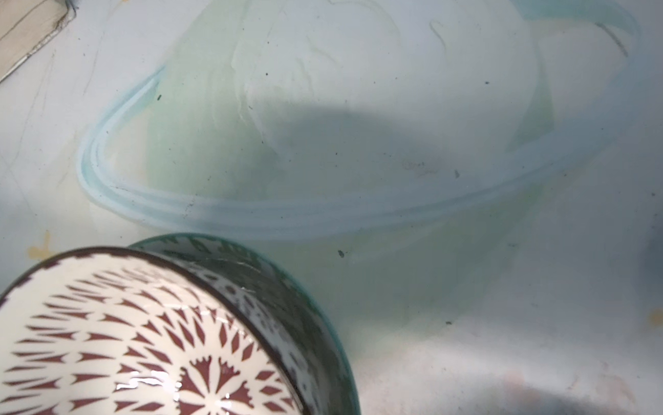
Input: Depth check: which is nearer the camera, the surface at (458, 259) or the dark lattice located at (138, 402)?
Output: the dark lattice located at (138, 402)
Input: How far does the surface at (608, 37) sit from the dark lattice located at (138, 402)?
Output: ~0.238 metres
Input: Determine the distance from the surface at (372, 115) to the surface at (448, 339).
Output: ~0.103 metres
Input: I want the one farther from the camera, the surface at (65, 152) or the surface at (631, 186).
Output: the surface at (65, 152)
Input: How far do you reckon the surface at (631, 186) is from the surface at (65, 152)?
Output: ~0.286 metres
